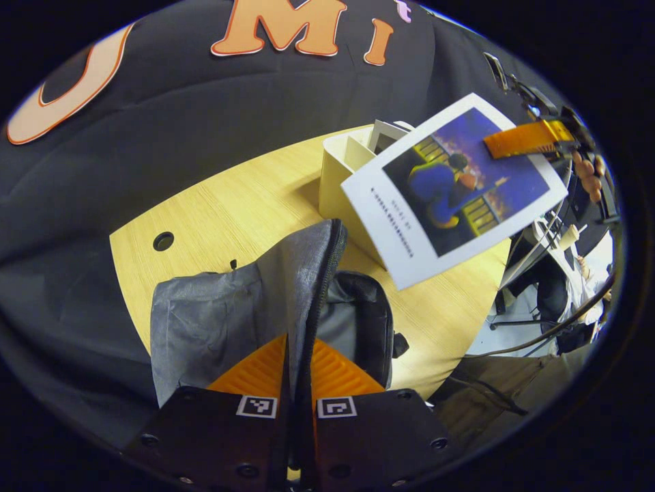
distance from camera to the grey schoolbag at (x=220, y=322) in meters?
Roughly 0.281 meters from the viewpoint.

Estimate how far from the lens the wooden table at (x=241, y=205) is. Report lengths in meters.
Roughly 0.474 meters from the viewpoint.

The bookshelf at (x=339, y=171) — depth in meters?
Roughly 0.357 meters from the viewpoint.

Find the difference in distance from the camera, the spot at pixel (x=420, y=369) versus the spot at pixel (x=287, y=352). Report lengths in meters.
Something like 0.210 meters.

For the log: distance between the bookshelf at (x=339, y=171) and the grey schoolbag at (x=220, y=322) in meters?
Around 0.340 meters, point to point.

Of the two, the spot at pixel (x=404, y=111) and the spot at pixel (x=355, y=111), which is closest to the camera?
Going with the spot at pixel (x=355, y=111).

